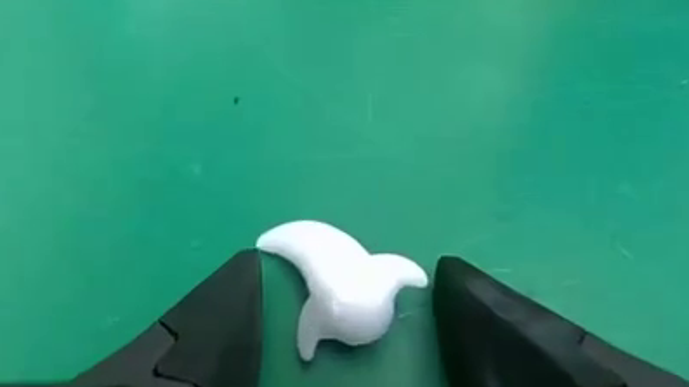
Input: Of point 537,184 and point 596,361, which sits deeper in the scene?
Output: Point 537,184.
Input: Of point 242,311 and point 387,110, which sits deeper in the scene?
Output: Point 387,110.
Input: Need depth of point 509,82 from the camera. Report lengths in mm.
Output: About 126 mm.
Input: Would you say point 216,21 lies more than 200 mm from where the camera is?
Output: No.
